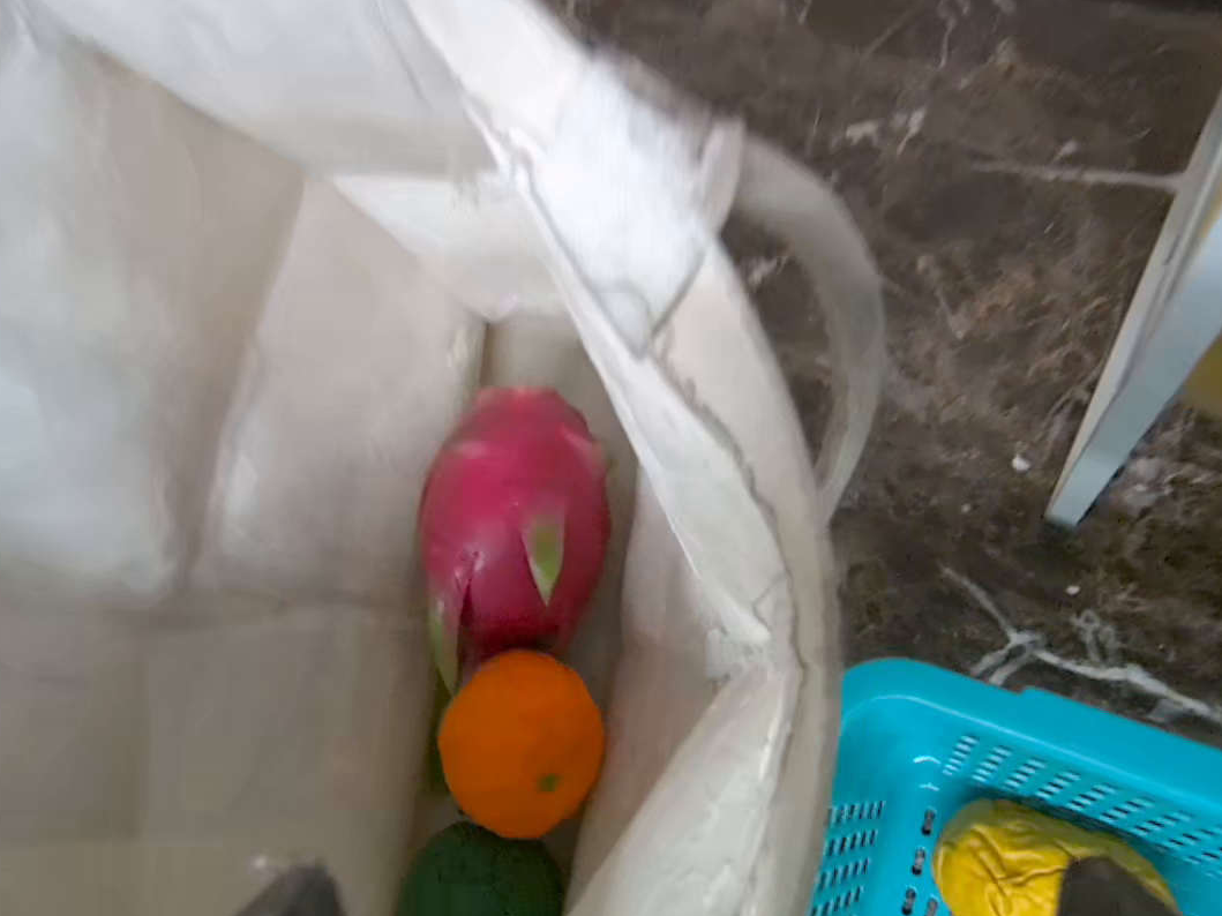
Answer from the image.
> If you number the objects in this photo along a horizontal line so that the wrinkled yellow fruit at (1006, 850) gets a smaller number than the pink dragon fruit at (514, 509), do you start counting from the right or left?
right
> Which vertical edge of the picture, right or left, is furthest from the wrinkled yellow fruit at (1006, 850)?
left
